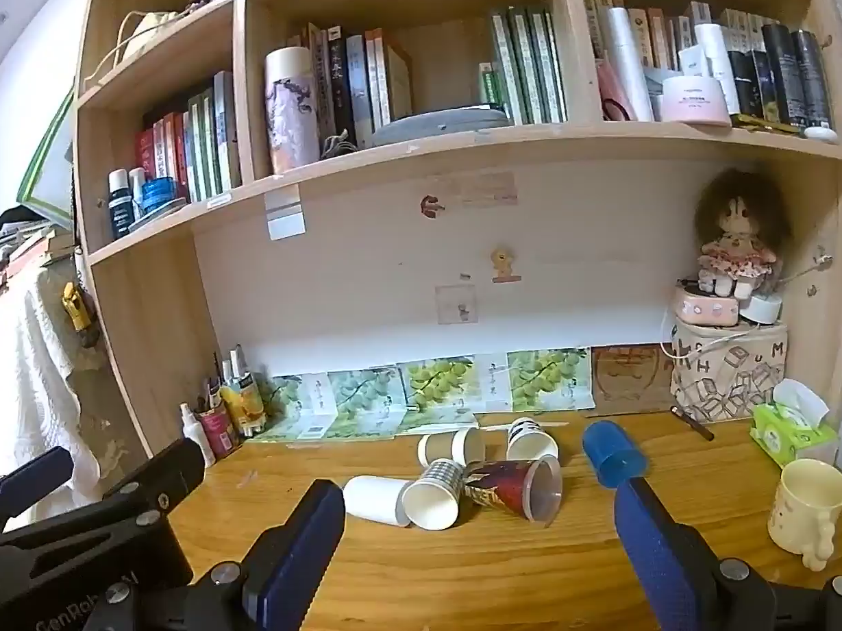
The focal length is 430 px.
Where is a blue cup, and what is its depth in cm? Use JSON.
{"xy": [617, 460], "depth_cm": 52.9}
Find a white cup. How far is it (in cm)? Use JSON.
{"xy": [792, 531], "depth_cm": 35.0}
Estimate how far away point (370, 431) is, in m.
0.771
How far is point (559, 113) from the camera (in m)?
0.477
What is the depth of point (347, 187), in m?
0.676
